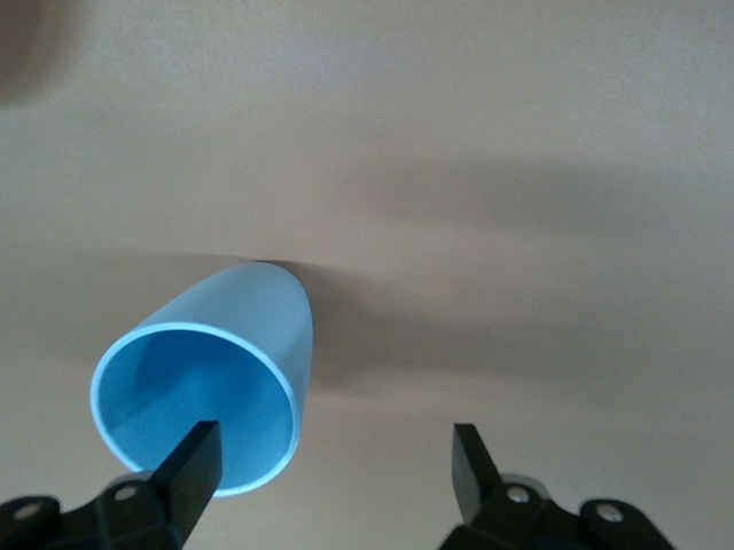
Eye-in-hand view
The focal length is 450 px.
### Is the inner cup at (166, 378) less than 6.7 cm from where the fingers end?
No

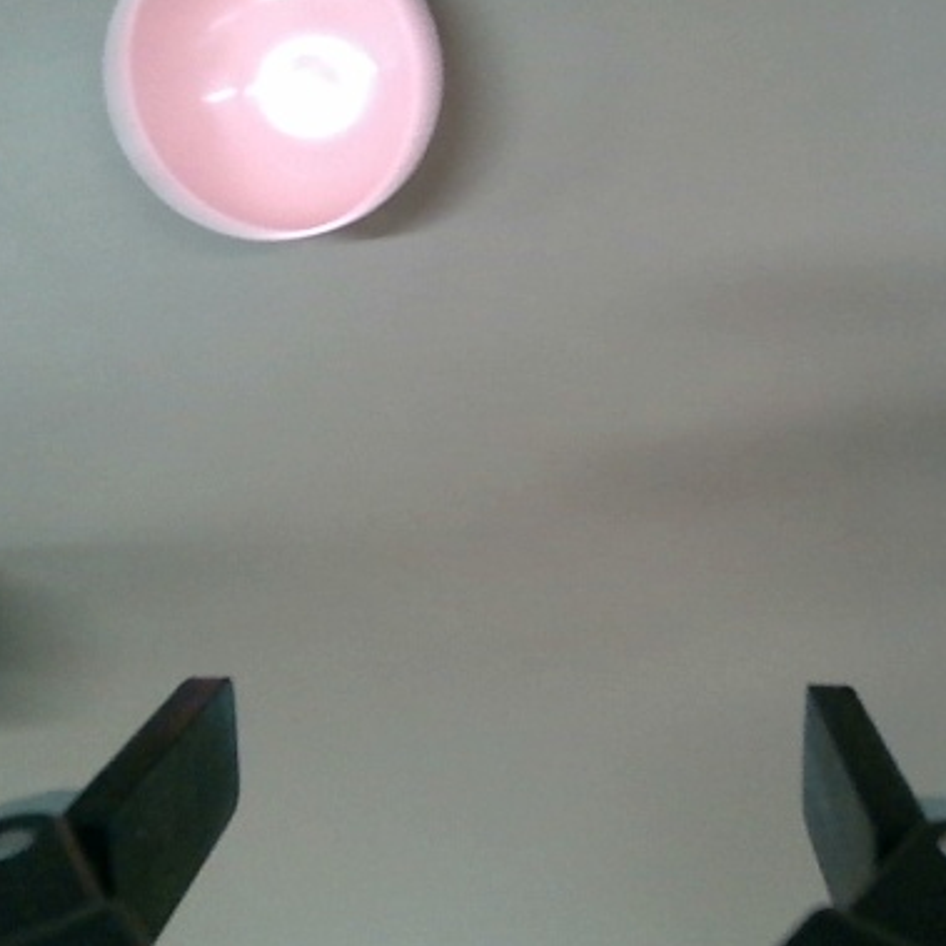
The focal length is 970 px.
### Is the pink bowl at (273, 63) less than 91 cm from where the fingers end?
Yes

